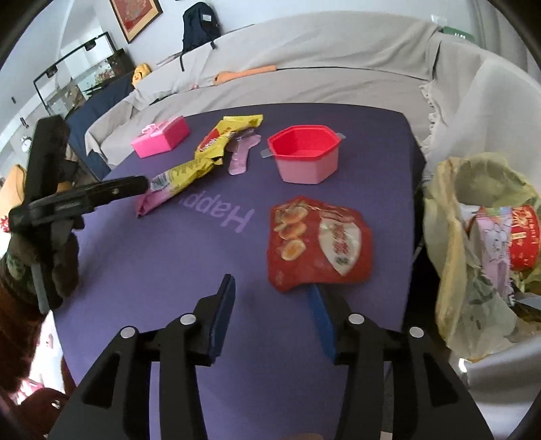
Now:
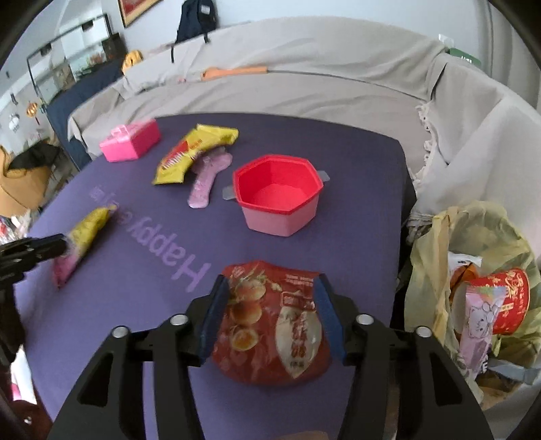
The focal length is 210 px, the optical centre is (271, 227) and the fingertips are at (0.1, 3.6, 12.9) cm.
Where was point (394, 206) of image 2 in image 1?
[403, 159]
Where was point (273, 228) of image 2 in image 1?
[304, 177]
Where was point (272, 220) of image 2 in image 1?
[303, 168]
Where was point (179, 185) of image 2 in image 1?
[217, 162]
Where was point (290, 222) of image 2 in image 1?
[318, 170]
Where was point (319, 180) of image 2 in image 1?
[337, 137]
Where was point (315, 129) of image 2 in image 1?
[330, 110]
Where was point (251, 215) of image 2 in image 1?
[285, 168]
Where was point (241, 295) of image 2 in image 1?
[287, 220]
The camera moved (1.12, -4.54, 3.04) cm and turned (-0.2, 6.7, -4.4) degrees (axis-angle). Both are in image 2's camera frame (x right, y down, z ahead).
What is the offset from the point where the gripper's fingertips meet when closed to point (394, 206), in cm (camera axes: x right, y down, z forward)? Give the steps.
Match in image 1: (403, 159)
Lens distortion: too large to triangulate
Depth: about 17.3 cm
Right of the camera: about 11.7 cm
Down from the camera: about -1.9 cm
Offset = (right, down, depth) - fingertips = (11.7, -1.9, 17.3) - (0.1, 3.6, 12.9) = (11.6, -5.5, 4.4) cm
Would closing now pinch that exact spot? no
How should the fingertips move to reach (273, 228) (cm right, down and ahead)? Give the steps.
Match in image 1: (304, 177)
Lens distortion: small
Corrected for the turn = (304, 177) rotated by (0.2, -6.7, 4.4) degrees = (283, 179)
Disparity in y = 179 - 228 = -49 px
Pixels from centre = 179 - 227 = -48 px
Depth = (focal length * move down - pixels from centre * move ahead) / disparity = (210 * (-4.54) - (-48) * 3.04) / (-49) = (-953.4 - (-145.92)) / (-49) = -807.48 / (-49) = 16.5 cm
Right of the camera = (x - centre x) * depth / focal length = (273 - 271) * 16.5 / 210 = 0.2 cm
Down from the camera = (y - centre y) * depth / focal length = (228 - 227) * 16.5 / 210 = 0.1 cm
Offset = (right, down, depth) - fingertips = (0.2, 0.1, 16.5) - (0.1, 3.6, 12.9) = (0.1, -3.5, 3.6) cm
Would closing now pinch that exact spot? no
